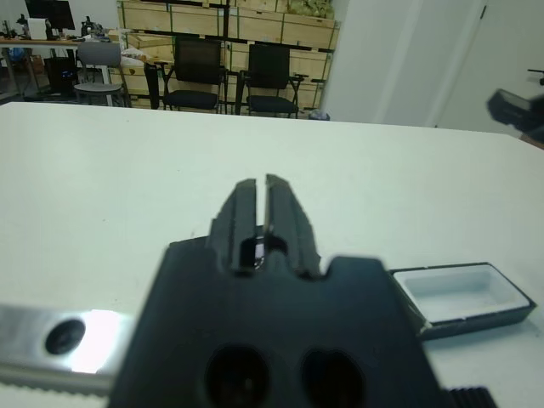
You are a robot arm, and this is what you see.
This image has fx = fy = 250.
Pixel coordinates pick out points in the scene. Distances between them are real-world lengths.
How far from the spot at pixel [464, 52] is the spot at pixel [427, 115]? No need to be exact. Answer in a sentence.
Measured in 3D, the distance from the spot at pixel [427, 115] to the spot at pixel [464, 52] is 599 millimetres.
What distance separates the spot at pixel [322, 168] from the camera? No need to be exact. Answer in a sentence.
The distance from the camera to the spot at pixel [322, 168] is 408 millimetres.
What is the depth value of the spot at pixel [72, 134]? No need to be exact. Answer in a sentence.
In this image, the depth of the spot at pixel [72, 134] is roughly 439 millimetres.
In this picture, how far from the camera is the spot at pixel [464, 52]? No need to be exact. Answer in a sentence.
The camera sees the spot at pixel [464, 52] at a depth of 2259 millimetres.
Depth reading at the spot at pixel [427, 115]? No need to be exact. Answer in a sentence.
Measured from the camera, the spot at pixel [427, 115] is 2583 millimetres away.
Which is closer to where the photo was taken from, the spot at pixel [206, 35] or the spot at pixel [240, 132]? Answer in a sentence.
Of the spot at pixel [240, 132] and the spot at pixel [206, 35], the one nearer the lens is the spot at pixel [240, 132].
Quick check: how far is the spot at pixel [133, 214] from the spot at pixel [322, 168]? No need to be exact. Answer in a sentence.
The distance separating the spot at pixel [133, 214] and the spot at pixel [322, 168] is roughly 286 millimetres.
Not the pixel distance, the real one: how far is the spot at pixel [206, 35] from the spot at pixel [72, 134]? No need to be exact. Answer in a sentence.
As the crow flies, the spot at pixel [206, 35] to the spot at pixel [72, 134] is 2643 millimetres.
